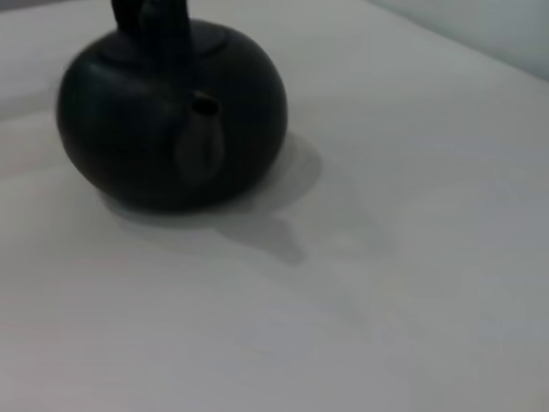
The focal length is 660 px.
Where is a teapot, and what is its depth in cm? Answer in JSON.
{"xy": [171, 106], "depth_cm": 33.2}
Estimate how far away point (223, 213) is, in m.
0.384
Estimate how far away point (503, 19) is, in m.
0.558
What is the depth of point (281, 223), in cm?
37.3
